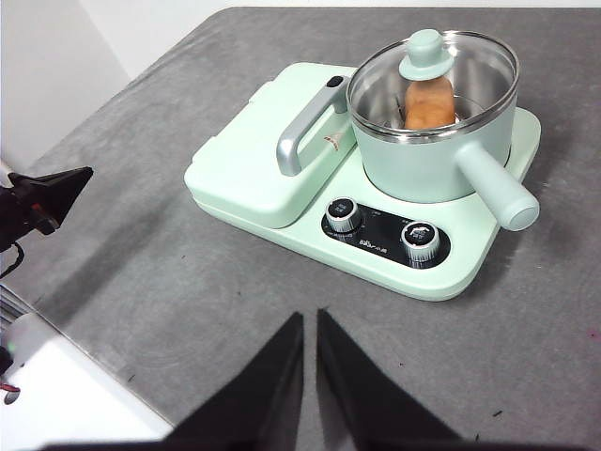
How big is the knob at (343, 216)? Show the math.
True size ≈ 3.6 cm
Edge pixels: (343, 197), (343, 232)
Size in pixels = 232 - 197 = 35 px
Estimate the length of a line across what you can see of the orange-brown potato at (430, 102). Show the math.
True size ≈ 4.4 cm
Edge pixels: (405, 104), (452, 101)
Size in pixels = √((452 - 405)² + (104 - 101)²) = 47 px
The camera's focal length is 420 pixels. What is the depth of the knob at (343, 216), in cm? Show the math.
Distance = focal length · true size / size in pixels = 420 · 3.6 / 35 = 43.2 cm
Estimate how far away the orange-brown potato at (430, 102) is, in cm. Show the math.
Distance = focal length · true size / size in pixels = 420 · 4.4 / 47 = 39.3 cm
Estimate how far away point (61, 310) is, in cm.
54.8
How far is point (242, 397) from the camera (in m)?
0.08
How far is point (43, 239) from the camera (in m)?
0.65
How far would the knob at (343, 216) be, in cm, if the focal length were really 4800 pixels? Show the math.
Distance = focal length · true size / size in pixels = 4800 · 3.6 / 35 = 493.7 cm
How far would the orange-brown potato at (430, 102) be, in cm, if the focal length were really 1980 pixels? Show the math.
Distance = focal length · true size / size in pixels = 1980 · 4.4 / 47 = 185.4 cm
